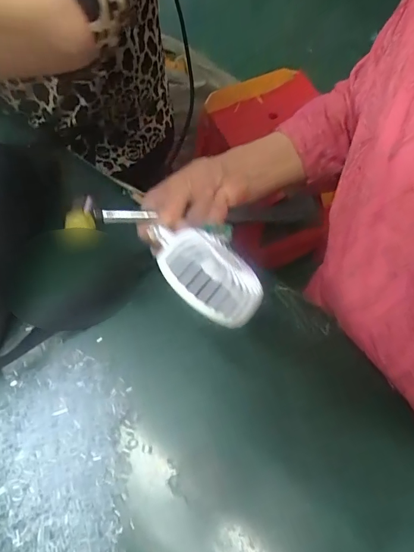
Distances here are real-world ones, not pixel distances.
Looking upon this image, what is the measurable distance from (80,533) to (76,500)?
0.99 inches

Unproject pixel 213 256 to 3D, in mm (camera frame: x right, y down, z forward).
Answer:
(5, -15, 331)

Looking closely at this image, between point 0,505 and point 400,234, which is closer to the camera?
point 400,234

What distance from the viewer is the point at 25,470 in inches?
14.44

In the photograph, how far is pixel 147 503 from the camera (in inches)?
14.45

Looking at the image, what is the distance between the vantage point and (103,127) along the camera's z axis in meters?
0.645

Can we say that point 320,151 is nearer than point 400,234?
No

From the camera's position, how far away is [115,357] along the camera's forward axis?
43.0cm

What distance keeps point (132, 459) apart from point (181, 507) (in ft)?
0.197

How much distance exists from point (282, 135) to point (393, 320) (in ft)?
0.758

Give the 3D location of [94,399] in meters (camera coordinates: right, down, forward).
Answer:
(-0.107, 0.118, 0.400)

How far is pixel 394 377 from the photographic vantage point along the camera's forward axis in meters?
0.354

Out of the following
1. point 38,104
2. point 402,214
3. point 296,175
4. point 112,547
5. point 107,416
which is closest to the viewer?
point 402,214

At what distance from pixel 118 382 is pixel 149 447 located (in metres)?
0.068

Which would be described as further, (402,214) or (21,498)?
(21,498)

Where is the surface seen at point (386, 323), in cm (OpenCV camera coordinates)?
(14.7, 3.9, 34.4)

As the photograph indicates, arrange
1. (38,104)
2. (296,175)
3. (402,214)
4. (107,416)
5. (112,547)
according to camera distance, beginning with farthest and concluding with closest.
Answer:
(38,104), (296,175), (107,416), (112,547), (402,214)

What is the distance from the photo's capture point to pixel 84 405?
1.294 feet

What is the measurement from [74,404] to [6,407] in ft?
0.226

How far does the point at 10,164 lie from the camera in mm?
529

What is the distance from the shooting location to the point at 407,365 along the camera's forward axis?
12.96 inches

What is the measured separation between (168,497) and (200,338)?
0.508 ft

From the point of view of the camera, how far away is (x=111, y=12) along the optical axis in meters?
0.271
